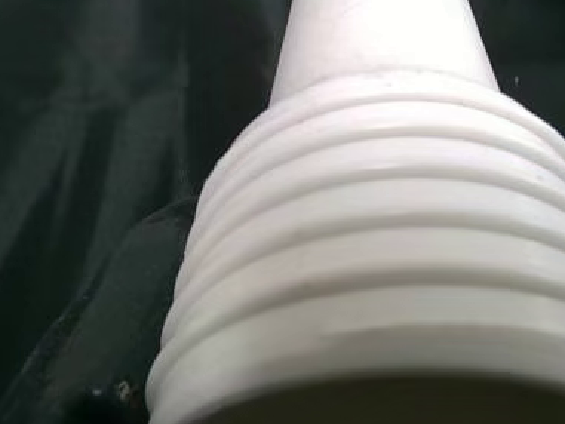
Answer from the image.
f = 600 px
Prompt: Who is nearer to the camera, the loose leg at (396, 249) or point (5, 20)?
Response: The loose leg at (396, 249).

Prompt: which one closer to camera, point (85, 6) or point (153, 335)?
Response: Point (153, 335).

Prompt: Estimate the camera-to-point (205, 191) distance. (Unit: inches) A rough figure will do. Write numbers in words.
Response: Three inches.

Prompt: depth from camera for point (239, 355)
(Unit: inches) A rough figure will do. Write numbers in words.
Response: Two inches.

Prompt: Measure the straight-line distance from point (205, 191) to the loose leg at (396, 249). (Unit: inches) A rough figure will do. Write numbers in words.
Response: One inch.

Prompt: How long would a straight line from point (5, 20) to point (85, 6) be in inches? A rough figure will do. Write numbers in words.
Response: One inch.

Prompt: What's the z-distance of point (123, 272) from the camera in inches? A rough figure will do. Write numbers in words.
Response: Three inches.

